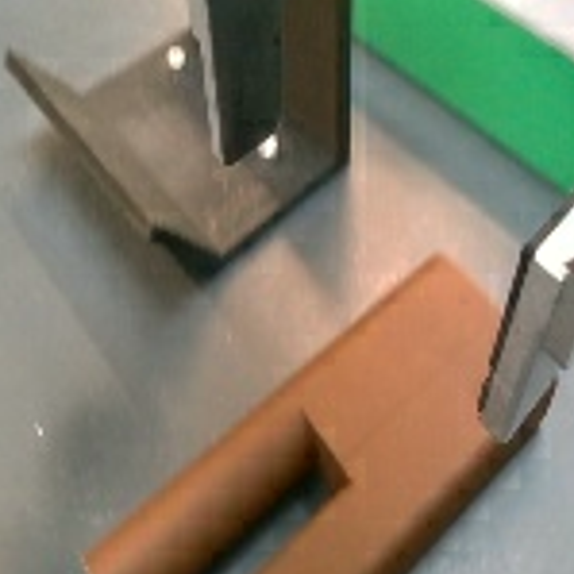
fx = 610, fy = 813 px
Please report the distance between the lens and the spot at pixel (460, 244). 265mm
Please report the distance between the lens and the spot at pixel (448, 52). 300mm
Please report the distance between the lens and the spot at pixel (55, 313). 258mm
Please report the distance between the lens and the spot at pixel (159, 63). 334mm
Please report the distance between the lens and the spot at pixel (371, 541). 173mm
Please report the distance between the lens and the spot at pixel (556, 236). 109mm
